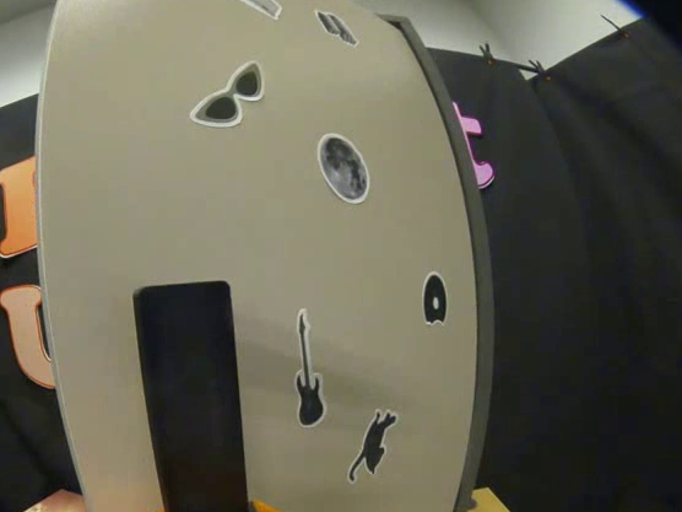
<question>What's the camera depth reading for the spot at (539, 449) in cm? Roughly is fine. Write numbers in words.</question>
<answer>Ninety-one centimetres</answer>
<question>Estimate how far from the lens the spot at (550, 434) is. (in cm) Roughly is fine. Write numbers in words.</question>
<answer>Ninety-two centimetres</answer>
<question>Can you tell how far the spot at (485, 135) is from the camera in cm? Roughly is fine. Write numbers in words.</question>
<answer>One hundred two centimetres</answer>
<question>Guess how far the spot at (497, 280) is from the lens. (in cm) Roughly is fine. Write numbers in words.</question>
<answer>Ninety-seven centimetres</answer>
